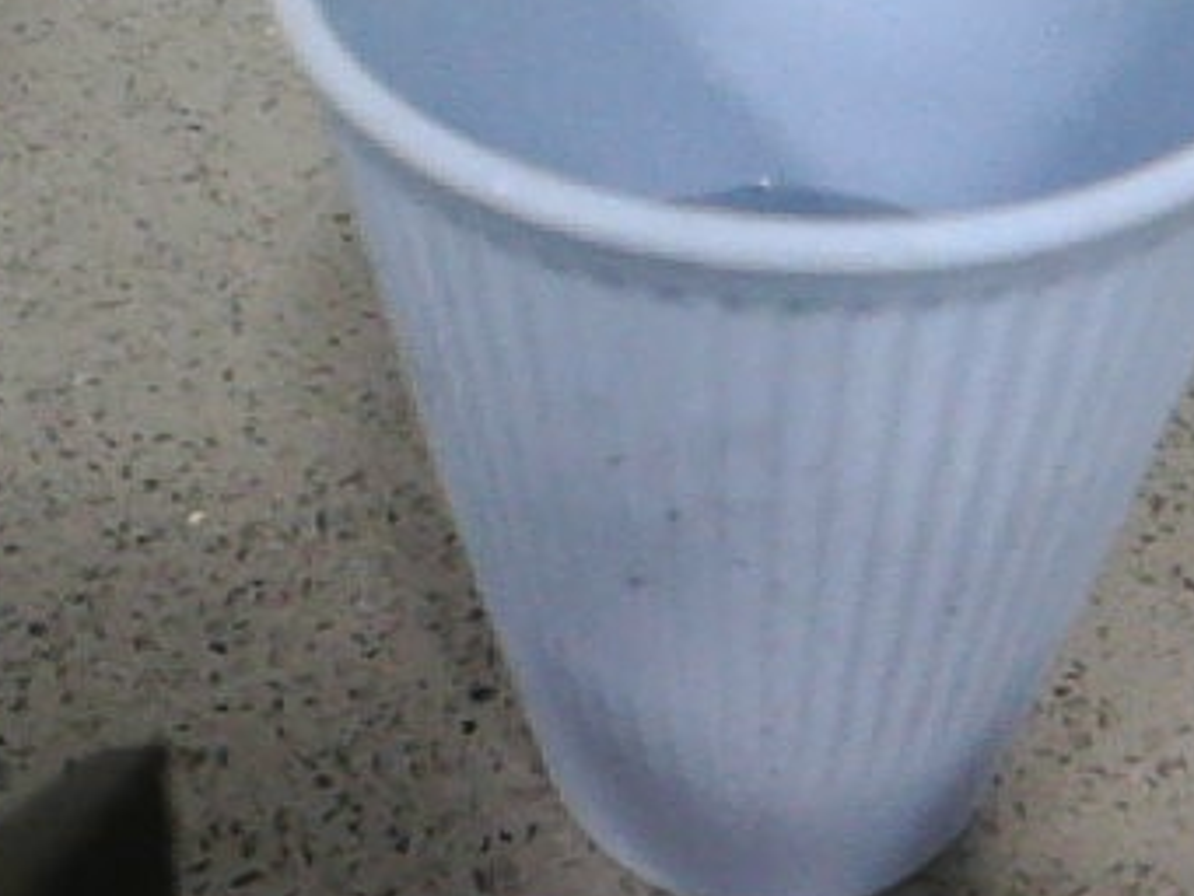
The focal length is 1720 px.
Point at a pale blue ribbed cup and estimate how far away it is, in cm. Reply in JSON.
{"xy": [821, 68], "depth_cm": 18.1}
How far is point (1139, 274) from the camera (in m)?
0.116
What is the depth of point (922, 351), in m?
0.114
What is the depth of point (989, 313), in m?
0.112
